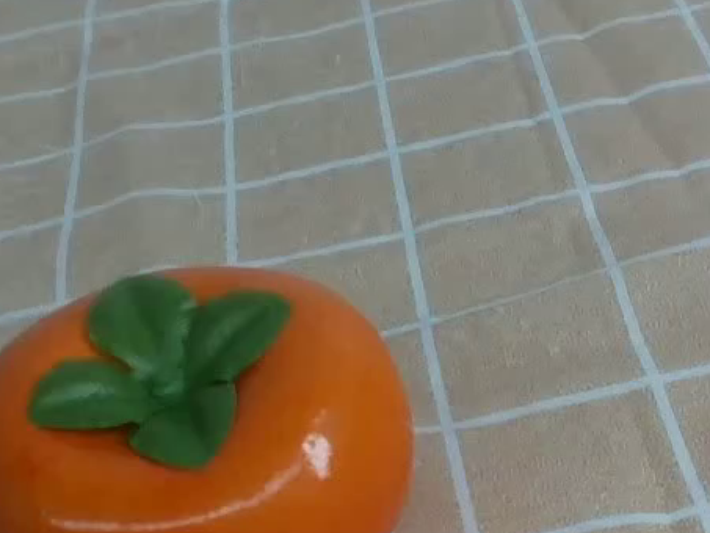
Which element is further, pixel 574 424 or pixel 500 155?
pixel 500 155

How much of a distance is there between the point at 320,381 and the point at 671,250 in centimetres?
12.8

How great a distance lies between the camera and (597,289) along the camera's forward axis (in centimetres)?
34.5

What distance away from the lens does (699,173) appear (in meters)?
0.374

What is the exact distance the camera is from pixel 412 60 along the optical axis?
0.451 metres

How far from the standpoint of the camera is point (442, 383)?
0.330 m

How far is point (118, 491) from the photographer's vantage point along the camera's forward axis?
24.7cm

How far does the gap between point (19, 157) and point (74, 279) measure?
0.248 ft

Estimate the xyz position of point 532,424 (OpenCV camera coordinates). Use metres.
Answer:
(0.039, 0.035, 0.313)

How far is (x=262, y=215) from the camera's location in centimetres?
40.1

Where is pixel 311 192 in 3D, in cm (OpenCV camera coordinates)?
(-1.2, -2.1, 40.6)

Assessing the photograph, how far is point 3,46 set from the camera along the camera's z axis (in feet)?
1.706

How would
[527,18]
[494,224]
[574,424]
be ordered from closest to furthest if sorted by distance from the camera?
[574,424] < [494,224] < [527,18]

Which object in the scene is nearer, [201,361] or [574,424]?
[201,361]

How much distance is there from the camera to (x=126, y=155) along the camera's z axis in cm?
44.1

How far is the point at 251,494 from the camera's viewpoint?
24.5cm

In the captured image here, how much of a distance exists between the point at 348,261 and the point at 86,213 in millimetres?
88

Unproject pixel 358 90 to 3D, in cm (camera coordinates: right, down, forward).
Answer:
(0.1, -5.4, 44.4)

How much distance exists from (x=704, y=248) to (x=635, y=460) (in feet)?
0.239

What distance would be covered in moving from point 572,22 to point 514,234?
106 millimetres

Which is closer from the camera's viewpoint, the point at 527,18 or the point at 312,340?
the point at 312,340

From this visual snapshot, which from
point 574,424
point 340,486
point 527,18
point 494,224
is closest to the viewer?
point 340,486
